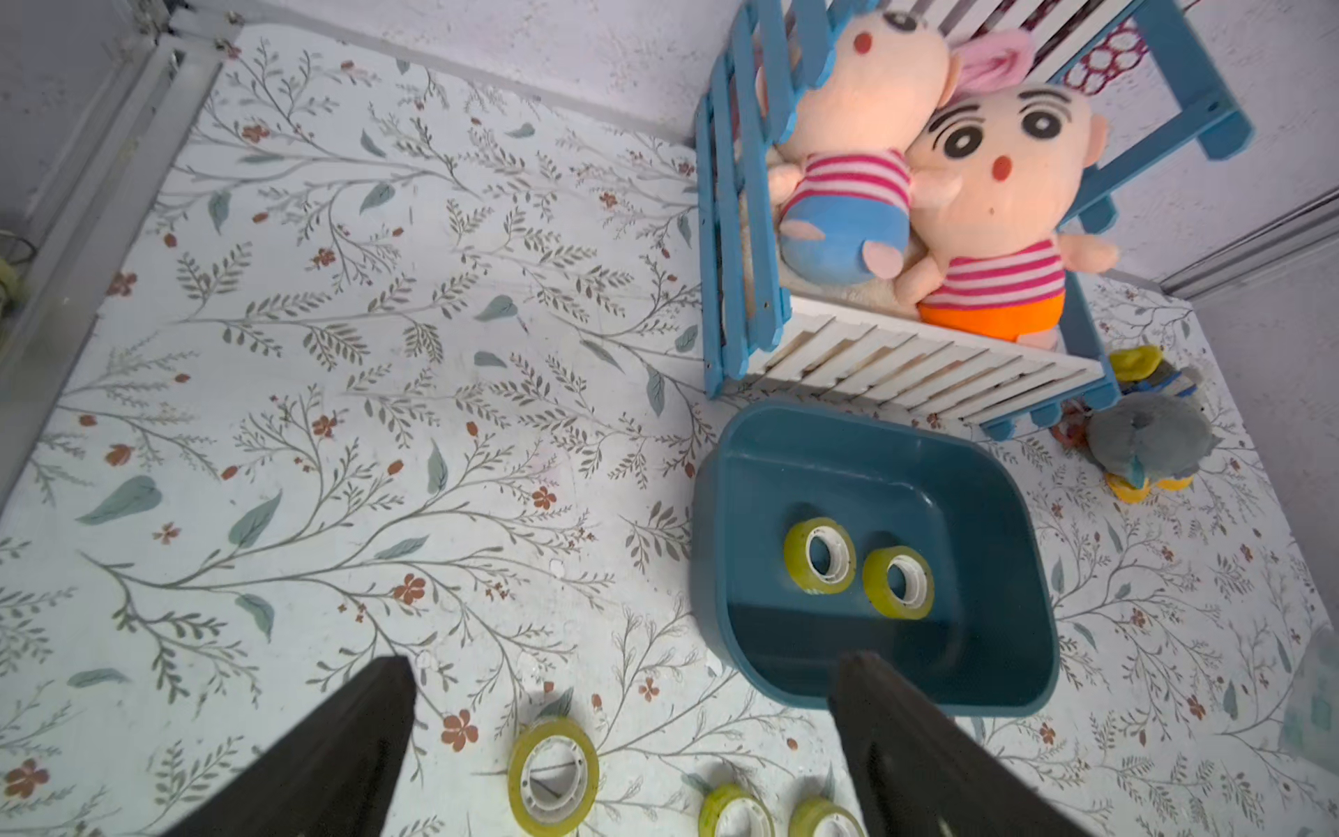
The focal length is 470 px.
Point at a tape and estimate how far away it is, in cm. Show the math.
Pixel: (816, 530)
Endpoints: (784, 555), (854, 555)
Span in pixels = 854 - 784 = 70 px
True span ≈ 5.1 cm
Depth = focal length × true span / span in pixels = 470 × 5.1 / 70 = 34.2 cm
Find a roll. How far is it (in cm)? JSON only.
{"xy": [909, 605], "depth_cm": 34.2}
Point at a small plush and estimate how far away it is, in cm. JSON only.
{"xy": [1015, 134], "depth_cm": 30.5}
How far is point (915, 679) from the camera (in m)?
0.333
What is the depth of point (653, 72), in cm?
43.2
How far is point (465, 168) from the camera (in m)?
0.367
